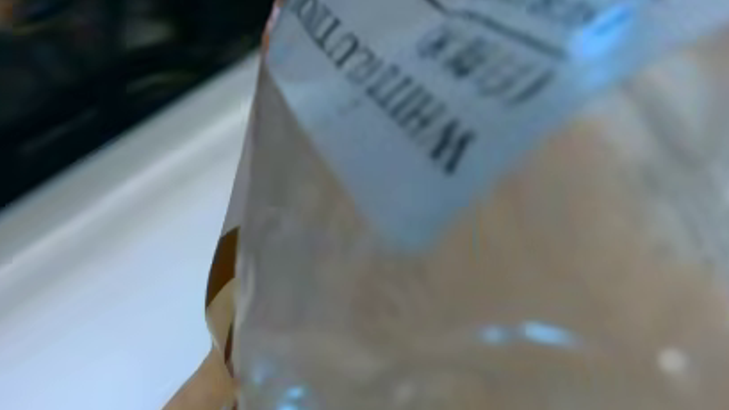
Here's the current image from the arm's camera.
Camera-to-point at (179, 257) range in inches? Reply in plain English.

16.4 inches.

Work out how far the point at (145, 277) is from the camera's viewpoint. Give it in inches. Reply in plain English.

Roughly 15.9 inches.

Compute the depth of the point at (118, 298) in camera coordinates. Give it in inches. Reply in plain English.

Somewhere near 15.6 inches.

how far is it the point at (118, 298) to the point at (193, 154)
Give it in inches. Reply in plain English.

It's about 4.6 inches.

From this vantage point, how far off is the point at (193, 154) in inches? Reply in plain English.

Its depth is about 16.8 inches.

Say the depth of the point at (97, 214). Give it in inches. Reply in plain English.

Around 15.7 inches.

